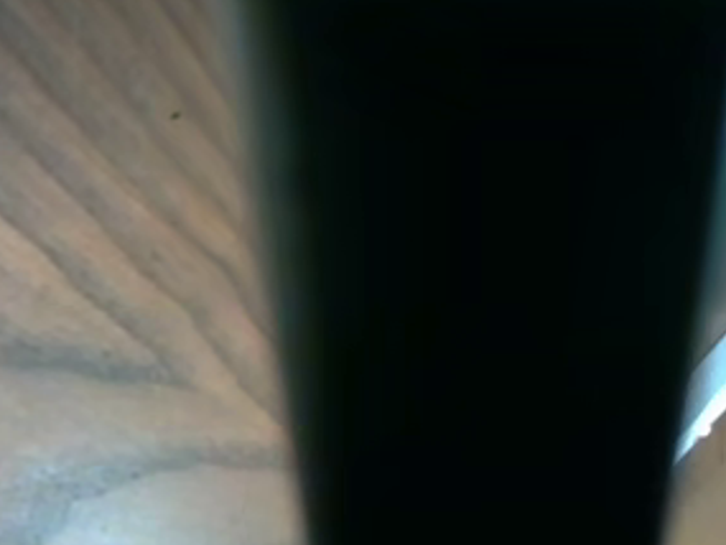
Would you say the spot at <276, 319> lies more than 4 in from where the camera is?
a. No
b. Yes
b. Yes
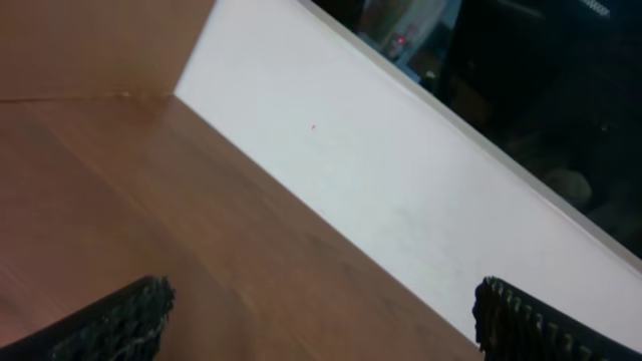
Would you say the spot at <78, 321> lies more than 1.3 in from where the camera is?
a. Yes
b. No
a. Yes
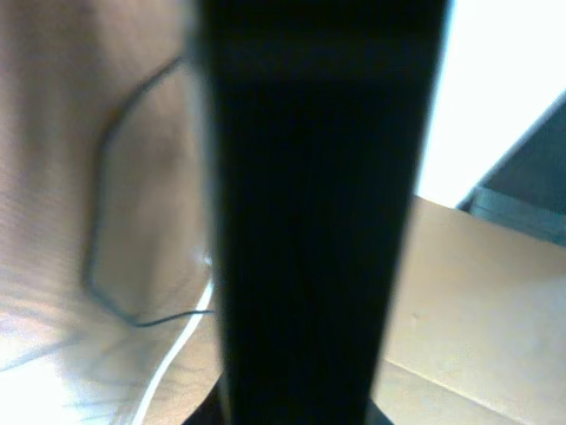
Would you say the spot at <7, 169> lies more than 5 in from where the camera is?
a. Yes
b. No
a. Yes
